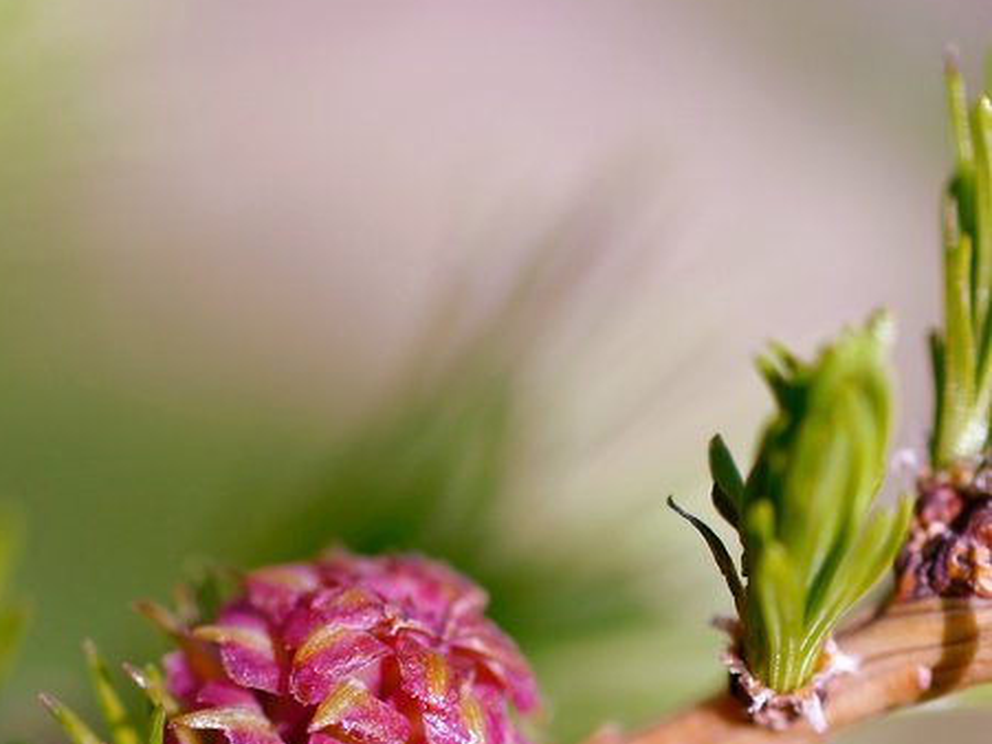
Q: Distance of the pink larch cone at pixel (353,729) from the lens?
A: 0.082 m.
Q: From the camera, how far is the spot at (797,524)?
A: 0.078 m.
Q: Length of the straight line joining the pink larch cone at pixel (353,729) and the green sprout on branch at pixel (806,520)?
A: 0.016 m.
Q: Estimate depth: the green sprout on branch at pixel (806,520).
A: 0.078 m.
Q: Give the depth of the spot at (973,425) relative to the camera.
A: 0.086 m.
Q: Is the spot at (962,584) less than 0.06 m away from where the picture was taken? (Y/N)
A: N.
